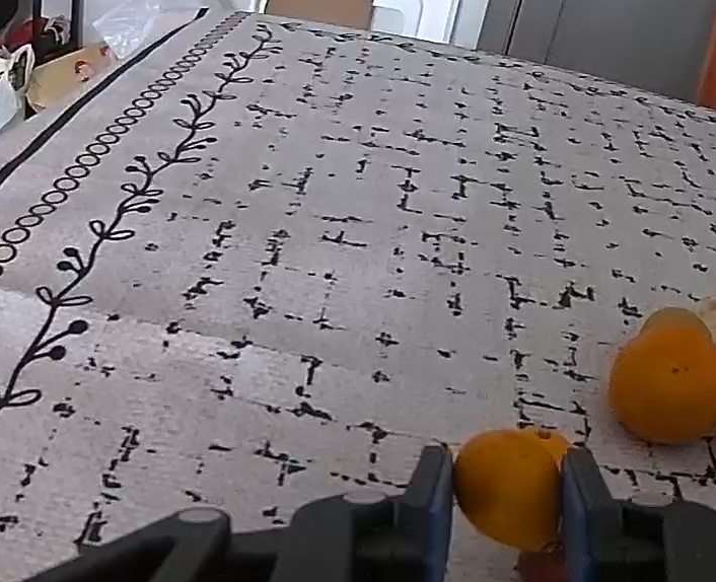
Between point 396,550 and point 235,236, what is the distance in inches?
7.77

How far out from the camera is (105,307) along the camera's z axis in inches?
9.35

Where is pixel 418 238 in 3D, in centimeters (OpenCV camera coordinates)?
(2.3, -2.0, 29.4)

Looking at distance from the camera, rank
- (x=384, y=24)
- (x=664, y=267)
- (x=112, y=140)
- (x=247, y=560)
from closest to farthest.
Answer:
(x=247, y=560) < (x=664, y=267) < (x=112, y=140) < (x=384, y=24)

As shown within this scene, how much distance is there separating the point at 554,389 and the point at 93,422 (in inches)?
5.68

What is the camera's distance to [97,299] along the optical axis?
0.241 meters

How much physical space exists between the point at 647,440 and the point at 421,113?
0.241m

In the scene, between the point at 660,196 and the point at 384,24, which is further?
the point at 384,24

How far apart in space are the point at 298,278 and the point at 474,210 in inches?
3.73

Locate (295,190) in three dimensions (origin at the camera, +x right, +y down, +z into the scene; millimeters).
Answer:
(-27, -42, 316)

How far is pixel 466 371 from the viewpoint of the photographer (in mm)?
242

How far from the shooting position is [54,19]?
1706mm

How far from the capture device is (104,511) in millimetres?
176

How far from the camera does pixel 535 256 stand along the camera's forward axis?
295mm

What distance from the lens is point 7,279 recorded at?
0.790ft

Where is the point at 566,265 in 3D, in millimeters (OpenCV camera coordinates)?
(82, -10, 292)

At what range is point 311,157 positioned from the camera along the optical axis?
0.346 meters

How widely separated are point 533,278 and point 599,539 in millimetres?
194

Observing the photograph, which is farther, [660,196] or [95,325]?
[660,196]

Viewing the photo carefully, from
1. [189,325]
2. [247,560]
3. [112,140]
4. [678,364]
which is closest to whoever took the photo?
[247,560]

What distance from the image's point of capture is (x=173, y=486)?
0.611 ft

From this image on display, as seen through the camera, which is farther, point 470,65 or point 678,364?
point 470,65

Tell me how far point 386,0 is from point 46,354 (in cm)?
157.9
